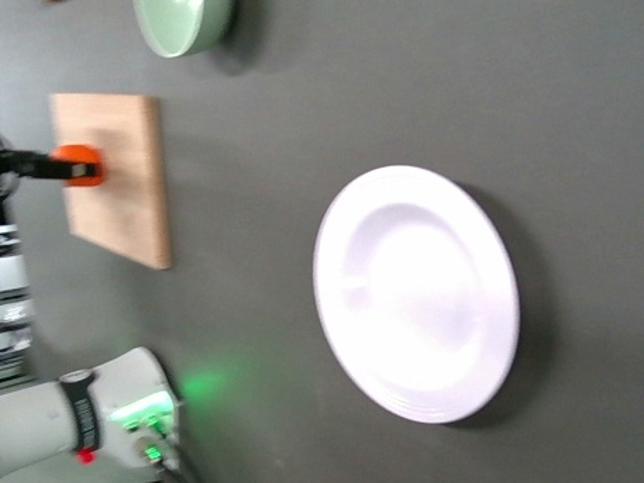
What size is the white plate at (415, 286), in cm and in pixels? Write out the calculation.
Physical size ≈ 21.2 cm
Edge pixels: (375, 171), (457, 418)
Apparent size = sqrt((457 - 375)^2 + (418 - 171)^2) = 260 px
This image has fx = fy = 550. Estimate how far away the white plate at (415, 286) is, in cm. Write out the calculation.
Depth = focal length * physical size / apparent size = 550 * 21.2 / 260 = 44.8 cm
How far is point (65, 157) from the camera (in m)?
0.810
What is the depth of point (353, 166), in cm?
50.7
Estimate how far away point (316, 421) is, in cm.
63.5
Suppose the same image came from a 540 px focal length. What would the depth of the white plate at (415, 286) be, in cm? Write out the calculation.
Depth = focal length * physical size / apparent size = 540 * 21.2 / 260 = 44.0 cm
